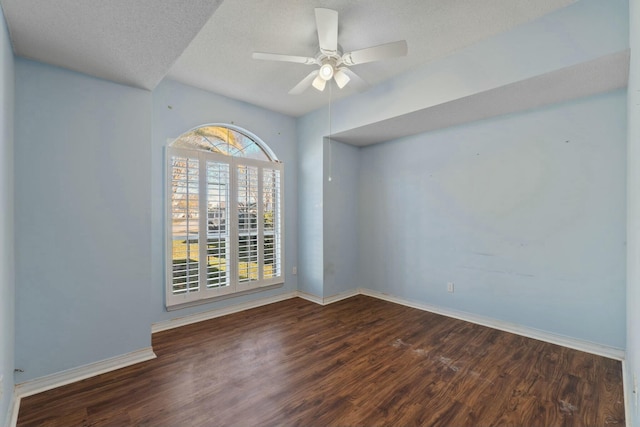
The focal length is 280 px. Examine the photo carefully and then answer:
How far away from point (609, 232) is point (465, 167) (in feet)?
4.51

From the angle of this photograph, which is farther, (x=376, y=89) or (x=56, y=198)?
(x=376, y=89)

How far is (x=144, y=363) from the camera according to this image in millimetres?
2336

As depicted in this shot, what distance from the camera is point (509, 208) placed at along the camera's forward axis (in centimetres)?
299

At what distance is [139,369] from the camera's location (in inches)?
88.6

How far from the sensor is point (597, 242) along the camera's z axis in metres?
2.51

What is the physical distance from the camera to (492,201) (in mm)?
3111

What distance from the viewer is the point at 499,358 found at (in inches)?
95.4

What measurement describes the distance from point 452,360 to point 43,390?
10.0 ft

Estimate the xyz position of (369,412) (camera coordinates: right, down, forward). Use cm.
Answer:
(31, 124, 178)

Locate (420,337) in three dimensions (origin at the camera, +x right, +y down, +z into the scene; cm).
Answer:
(100, 124, 284)

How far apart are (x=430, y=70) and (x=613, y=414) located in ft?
9.61

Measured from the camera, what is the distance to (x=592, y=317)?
253 centimetres

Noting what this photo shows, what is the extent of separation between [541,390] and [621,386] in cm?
58

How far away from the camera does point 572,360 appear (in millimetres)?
2379

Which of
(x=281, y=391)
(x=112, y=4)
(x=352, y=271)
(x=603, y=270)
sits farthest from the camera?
(x=352, y=271)

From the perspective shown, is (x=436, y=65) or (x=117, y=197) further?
(x=436, y=65)

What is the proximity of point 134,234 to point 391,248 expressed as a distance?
3088 millimetres

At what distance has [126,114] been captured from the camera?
7.66 ft

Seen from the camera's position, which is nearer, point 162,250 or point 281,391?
point 281,391

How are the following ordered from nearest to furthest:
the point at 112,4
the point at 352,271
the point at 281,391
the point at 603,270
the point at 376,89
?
the point at 112,4, the point at 281,391, the point at 603,270, the point at 376,89, the point at 352,271

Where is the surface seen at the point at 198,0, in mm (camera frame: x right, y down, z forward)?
(-607, -1064, 1423)

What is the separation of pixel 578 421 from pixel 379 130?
3076 mm
